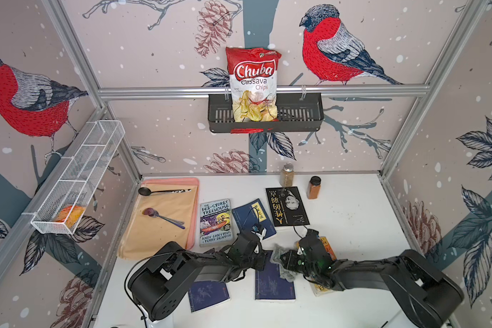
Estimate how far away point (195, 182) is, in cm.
119.8
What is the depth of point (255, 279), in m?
0.90
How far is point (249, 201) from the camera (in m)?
1.11
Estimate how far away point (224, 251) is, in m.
0.78
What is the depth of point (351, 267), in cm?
63.1
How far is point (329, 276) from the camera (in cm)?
68.9
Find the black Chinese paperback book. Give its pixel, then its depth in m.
(287, 208), 1.085 m
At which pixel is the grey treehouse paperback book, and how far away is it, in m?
(215, 216), 1.047 m
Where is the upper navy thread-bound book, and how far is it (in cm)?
(246, 215), 107.7 cm
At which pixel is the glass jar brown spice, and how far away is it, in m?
(287, 177), 1.126 m
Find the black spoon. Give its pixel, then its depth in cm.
(143, 191), 115.1 cm
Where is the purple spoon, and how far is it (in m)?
(149, 211), 1.091 m
